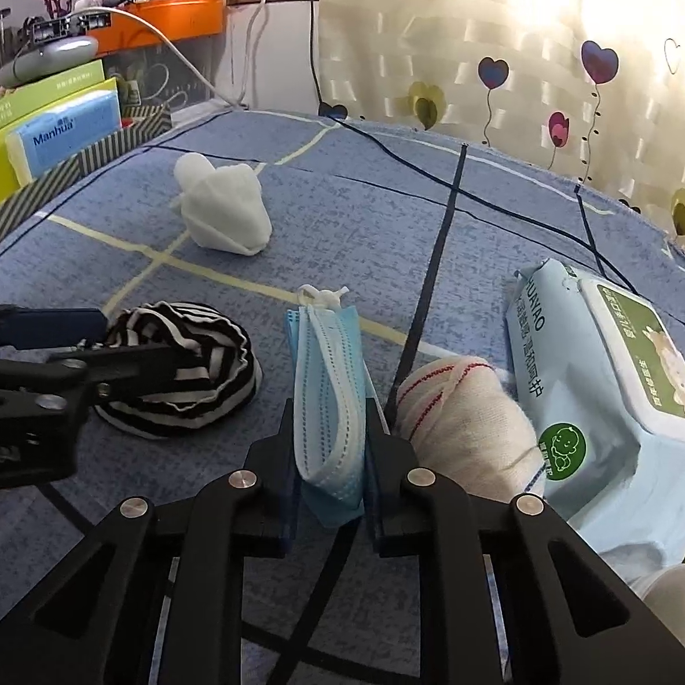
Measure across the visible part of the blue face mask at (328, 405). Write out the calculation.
True size ~ 2.0 cm
Endpoints: (294, 408), (365, 403)
Size in pixels = sqrt((365 - 294)**2 + (408 - 403)**2) = 71 px
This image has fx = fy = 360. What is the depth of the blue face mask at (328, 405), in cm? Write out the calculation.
Depth = focal length * true size / size in pixels = 360 * 2.0 / 71 = 10.1 cm
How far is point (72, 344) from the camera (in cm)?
14.3
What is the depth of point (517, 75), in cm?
32.7
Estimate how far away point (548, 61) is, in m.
0.299
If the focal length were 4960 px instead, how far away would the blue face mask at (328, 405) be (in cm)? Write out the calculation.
Depth = focal length * true size / size in pixels = 4960 * 2.0 / 71 = 139.7 cm
